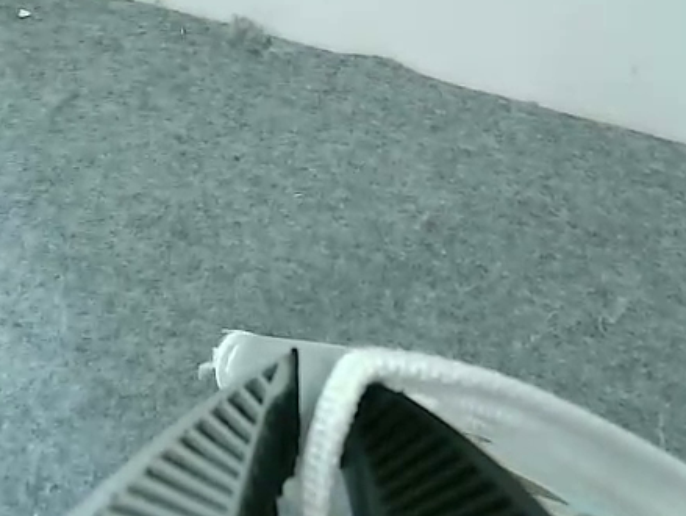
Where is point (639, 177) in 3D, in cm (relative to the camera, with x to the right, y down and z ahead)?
(16.5, -4.5, 38.5)

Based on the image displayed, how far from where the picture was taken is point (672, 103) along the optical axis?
0.401 m

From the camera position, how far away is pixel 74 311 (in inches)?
12.62

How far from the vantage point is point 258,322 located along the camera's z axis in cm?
32.0

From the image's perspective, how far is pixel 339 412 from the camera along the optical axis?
0.115m

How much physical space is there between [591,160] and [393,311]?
0.156m

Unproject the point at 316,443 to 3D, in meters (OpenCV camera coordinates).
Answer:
(-0.004, 0.030, 0.114)

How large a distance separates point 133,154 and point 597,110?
267 millimetres

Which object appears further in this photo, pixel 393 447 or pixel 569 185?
pixel 569 185

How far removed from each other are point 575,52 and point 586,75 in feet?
0.052

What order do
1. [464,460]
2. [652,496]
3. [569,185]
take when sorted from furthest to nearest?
[569,185] → [652,496] → [464,460]

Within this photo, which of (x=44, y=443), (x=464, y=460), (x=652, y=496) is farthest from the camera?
(x=44, y=443)

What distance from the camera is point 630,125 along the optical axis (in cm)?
41.5

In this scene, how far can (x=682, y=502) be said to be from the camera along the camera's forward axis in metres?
0.139

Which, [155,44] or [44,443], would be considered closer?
[44,443]

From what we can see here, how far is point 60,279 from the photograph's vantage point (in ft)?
1.083

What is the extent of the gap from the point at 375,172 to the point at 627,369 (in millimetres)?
160

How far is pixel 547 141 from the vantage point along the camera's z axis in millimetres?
398

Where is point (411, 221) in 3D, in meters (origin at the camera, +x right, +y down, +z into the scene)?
(0.035, -0.019, 0.359)

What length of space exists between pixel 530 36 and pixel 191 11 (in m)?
0.214

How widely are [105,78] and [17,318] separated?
0.521 ft

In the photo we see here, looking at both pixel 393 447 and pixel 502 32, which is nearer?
pixel 393 447

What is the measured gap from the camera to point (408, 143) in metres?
0.392
